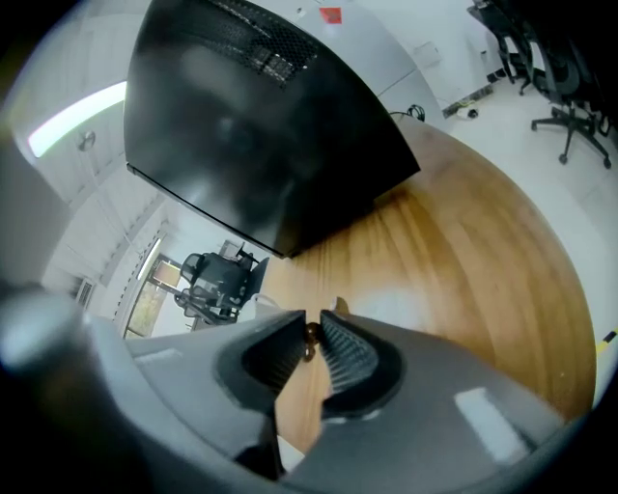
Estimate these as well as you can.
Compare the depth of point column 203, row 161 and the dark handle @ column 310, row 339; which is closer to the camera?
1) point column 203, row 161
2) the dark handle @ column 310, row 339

2

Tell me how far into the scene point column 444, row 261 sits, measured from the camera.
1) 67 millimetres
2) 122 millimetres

2

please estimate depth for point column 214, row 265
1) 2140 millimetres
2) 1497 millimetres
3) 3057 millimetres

2

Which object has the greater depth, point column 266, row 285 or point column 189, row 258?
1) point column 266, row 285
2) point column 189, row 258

2

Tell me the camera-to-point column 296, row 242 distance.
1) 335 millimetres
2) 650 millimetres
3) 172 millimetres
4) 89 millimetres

1

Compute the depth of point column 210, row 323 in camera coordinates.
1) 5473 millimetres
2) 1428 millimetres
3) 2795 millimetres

2

